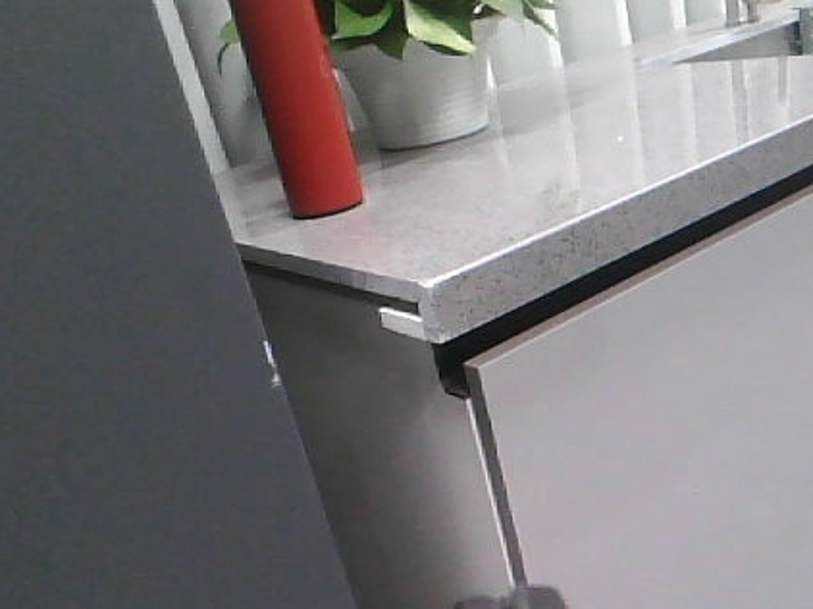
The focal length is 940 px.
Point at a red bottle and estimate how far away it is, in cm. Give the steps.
Location: (295, 78)
Endpoints: (256, 88), (332, 68)
Apparent span = sqrt((332 - 256)^2 + (88 - 68)^2) = 79 px
True span ≈ 6.7 cm
Distance = focal length * true span / apparent span = 940 * 6.7 / 79 = 79.7 cm
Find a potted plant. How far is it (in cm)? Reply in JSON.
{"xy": [413, 37], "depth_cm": 100.1}
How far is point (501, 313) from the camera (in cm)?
65.8
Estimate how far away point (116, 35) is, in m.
0.406
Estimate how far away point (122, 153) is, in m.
0.419
